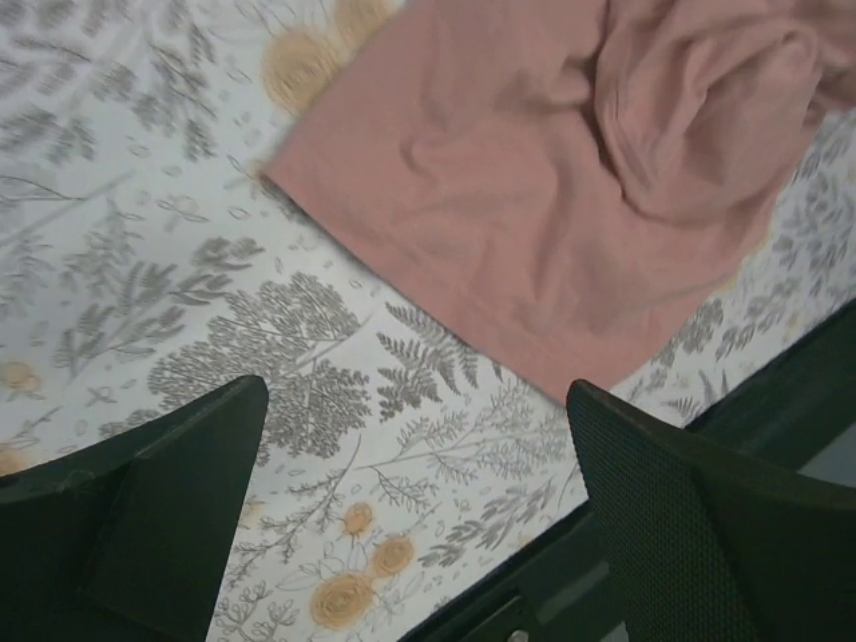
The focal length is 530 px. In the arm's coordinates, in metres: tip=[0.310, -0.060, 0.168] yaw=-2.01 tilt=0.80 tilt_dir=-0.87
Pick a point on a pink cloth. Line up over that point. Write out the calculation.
Pink cloth: pixel (551, 167)
Where the gripper would land: (309, 317)
Offset right in the picture ≈ 0.146 m
Offset up in the picture ≈ 0.084 m
Picture right, in the arm's axes = (cos(yaw), sin(yaw)) = (cos(-2.01), sin(-2.01)) = (-0.425, -0.905)
Picture up, in the arm's axes = (-sin(yaw), cos(yaw)) = (0.905, -0.425)
Move = offset right · picture right + offset up · picture up = 0.146 · (-0.425, -0.905) + 0.084 · (0.905, -0.425) = (0.014, -0.168) m
New position = tip + move = (0.310, -0.060) + (0.014, -0.168) = (0.324, -0.228) m
Distance to move = √(0.014² + (-0.168)²) = 0.169 m
Lined up before moving (within 0.02 m)? 0.169 ≥ 0.02, so no
